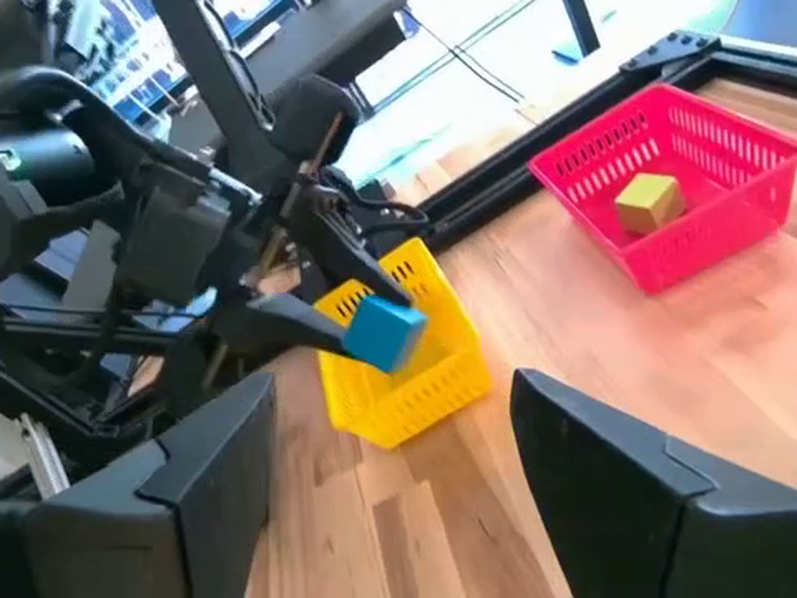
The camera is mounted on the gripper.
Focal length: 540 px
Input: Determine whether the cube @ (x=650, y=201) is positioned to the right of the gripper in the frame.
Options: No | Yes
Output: Yes
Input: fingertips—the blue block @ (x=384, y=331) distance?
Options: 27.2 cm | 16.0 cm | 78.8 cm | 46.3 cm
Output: 16.0 cm
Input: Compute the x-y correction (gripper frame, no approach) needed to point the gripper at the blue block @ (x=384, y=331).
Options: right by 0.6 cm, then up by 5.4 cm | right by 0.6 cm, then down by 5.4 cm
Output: right by 0.6 cm, then down by 5.4 cm
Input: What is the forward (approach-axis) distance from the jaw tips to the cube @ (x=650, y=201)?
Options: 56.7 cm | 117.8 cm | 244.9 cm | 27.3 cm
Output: 27.3 cm
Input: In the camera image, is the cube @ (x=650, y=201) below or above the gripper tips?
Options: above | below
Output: above
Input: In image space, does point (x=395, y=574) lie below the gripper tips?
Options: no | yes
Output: yes
